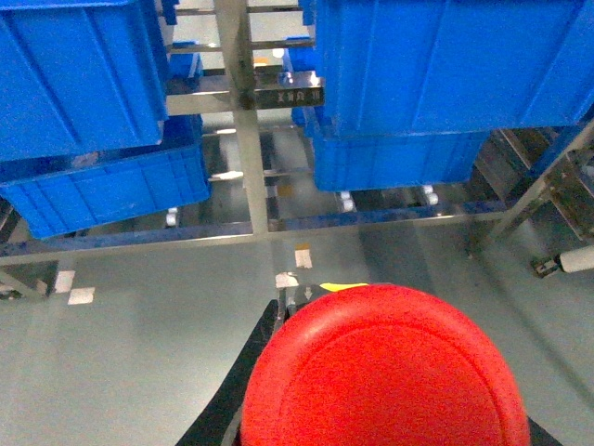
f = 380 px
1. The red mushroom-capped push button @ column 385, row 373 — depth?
~6.1 cm
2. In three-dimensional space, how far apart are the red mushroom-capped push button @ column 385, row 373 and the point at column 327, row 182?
~89.0 cm
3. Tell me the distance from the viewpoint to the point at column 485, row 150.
~107.2 cm
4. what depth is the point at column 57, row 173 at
~76.9 cm
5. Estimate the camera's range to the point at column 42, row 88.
~36.4 cm
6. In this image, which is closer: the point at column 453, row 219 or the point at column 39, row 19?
The point at column 39, row 19
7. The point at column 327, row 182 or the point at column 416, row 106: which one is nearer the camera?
The point at column 416, row 106
